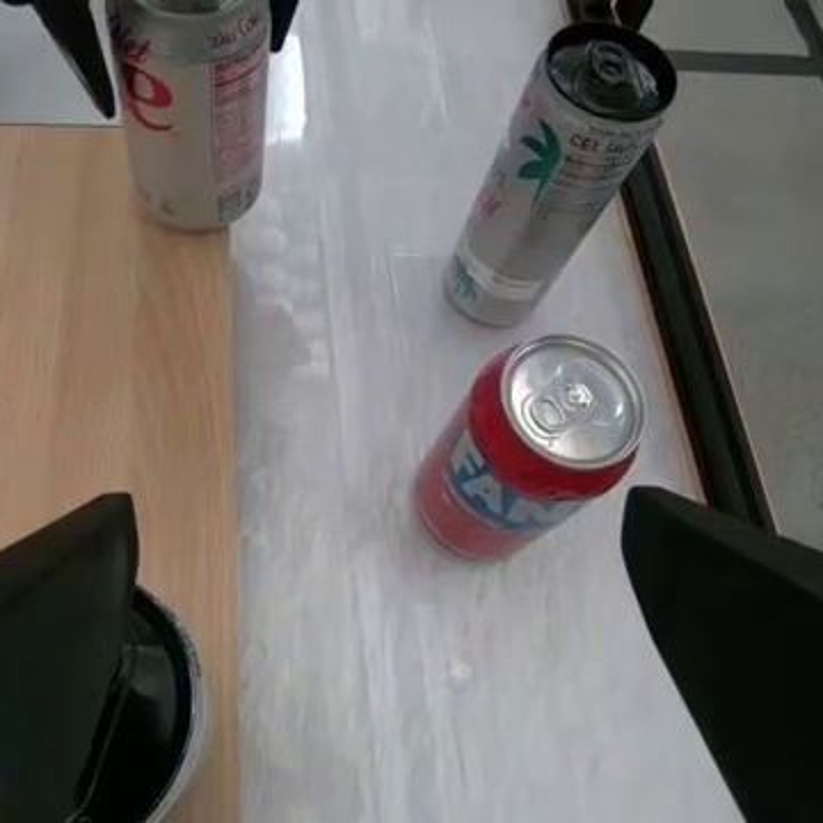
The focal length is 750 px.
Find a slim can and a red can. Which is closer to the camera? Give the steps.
Slim can: at (597, 94), depth ≈ 29.2 cm
Red can: at (536, 444), depth ≈ 26.3 cm
Compare the depths: 26.3 < 29.2
Closer: red can
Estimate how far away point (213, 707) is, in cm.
28.5
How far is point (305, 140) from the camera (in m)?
0.474
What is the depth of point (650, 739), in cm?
34.1
